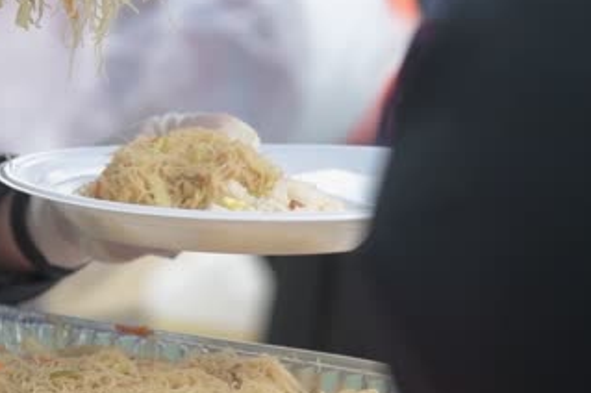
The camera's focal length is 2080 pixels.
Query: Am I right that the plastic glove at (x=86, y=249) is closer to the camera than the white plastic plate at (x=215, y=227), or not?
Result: Nope.
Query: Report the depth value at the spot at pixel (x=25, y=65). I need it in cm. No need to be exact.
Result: Around 202cm.
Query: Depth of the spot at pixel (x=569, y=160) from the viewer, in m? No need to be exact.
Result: Around 0.86m.
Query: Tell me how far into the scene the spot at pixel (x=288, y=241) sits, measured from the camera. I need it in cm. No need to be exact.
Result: Around 131cm.
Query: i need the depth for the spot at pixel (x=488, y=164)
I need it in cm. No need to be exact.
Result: Around 87cm.
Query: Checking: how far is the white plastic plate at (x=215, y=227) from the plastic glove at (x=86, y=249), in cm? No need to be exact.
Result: Around 26cm.
